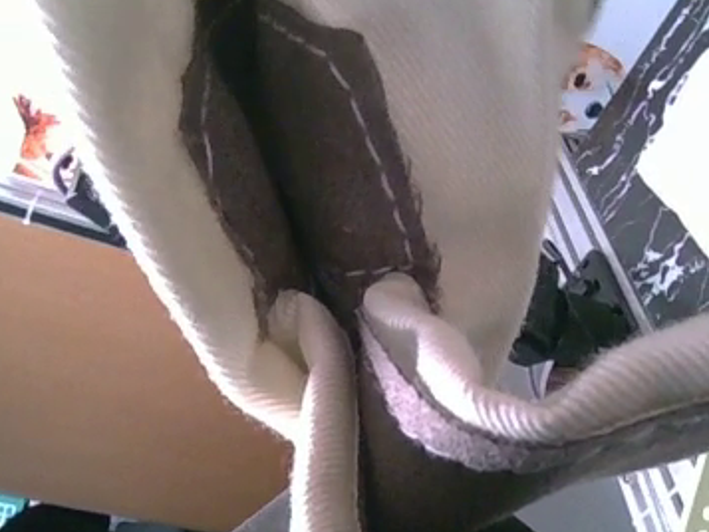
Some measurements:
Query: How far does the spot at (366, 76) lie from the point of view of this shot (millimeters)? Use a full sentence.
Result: From where the picture was taken, the spot at (366, 76) is about 88mm away.
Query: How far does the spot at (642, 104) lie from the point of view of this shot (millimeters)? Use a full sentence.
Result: From where the picture was taken, the spot at (642, 104) is about 761mm away.
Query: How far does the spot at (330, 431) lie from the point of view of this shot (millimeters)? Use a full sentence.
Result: From where the picture was taken, the spot at (330, 431) is about 79mm away.
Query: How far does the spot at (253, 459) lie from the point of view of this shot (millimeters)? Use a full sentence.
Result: From where the picture was taken, the spot at (253, 459) is about 1445mm away.
